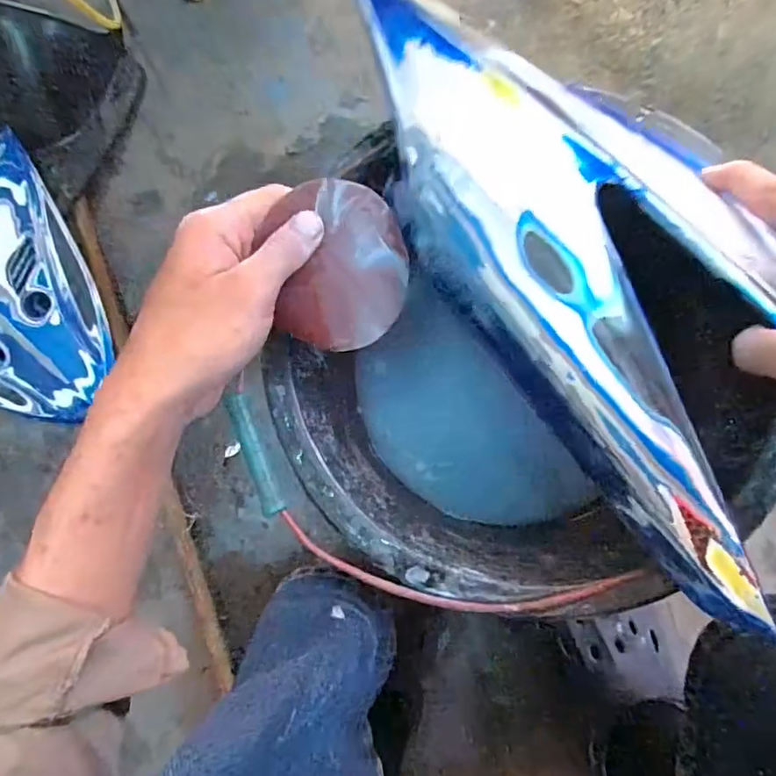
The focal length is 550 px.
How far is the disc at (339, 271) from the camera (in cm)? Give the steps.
Edges: (335, 178), (335, 352)
Real span ≈ 10.0 cm
Apparent span = 352 - 178 = 174 px
Depth = focal length · real span / apparent span = 550 · 10.0 / 174 = 31.6 cm
